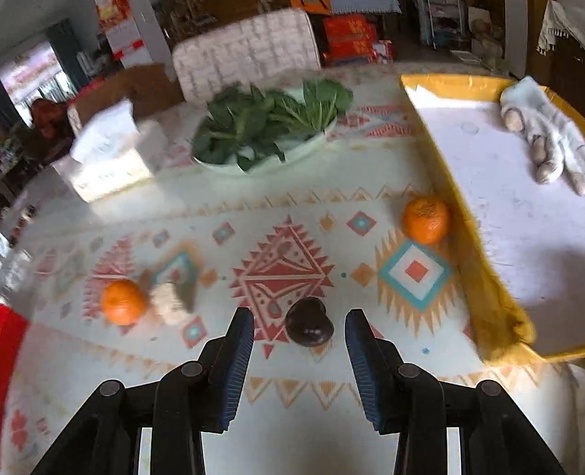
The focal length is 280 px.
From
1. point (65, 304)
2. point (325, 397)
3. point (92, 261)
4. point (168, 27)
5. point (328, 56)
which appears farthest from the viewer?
point (168, 27)

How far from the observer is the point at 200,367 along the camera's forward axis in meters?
0.075

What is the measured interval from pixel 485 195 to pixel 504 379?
14.5 cm

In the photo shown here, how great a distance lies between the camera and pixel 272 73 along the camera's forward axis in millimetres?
691

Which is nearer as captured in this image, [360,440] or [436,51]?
[360,440]

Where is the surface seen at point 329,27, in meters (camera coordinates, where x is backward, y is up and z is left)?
(-1.544, 1.442, -0.247)

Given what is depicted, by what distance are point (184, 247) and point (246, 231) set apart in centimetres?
5.9

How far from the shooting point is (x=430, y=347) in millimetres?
137

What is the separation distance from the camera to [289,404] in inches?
5.39

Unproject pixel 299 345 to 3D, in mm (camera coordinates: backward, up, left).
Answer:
(-159, -64, -4)

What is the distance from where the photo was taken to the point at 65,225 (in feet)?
1.132

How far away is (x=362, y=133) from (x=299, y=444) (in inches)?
11.30

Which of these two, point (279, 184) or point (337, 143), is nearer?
point (279, 184)

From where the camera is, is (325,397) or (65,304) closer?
(325,397)

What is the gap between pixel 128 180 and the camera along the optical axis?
0.336 meters

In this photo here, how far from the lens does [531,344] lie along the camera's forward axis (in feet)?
0.279

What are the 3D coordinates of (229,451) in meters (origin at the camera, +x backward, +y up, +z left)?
(-0.124, -0.120, 0.036)

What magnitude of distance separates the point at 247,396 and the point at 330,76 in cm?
47.6

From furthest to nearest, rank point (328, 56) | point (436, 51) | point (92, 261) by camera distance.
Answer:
point (436, 51), point (328, 56), point (92, 261)

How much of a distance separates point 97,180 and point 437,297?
0.422m

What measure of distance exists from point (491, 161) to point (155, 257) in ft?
1.077

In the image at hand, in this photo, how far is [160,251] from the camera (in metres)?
0.242

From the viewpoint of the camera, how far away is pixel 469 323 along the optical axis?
0.138m
